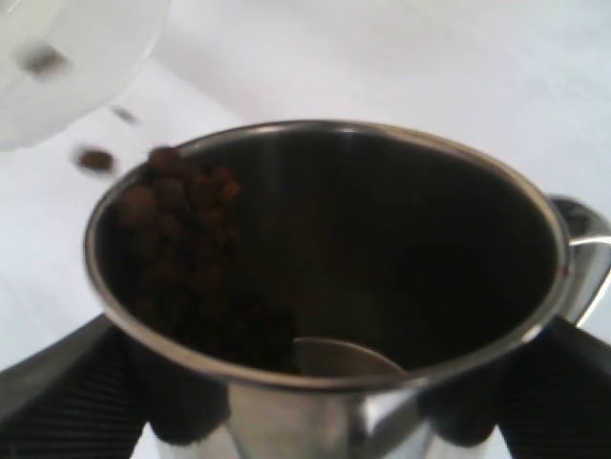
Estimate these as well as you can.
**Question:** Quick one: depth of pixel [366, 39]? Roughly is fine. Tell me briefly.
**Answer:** Depth: 35 cm.

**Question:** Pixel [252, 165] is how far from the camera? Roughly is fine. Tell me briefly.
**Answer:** Estimated at 13 cm.

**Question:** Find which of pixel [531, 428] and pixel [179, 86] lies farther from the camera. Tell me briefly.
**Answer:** The farther one is pixel [179, 86].

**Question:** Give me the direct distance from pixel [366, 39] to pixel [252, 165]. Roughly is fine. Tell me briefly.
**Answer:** Somewhere around 26 cm.

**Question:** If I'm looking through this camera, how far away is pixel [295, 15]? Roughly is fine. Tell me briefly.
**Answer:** 35 cm, roughly.

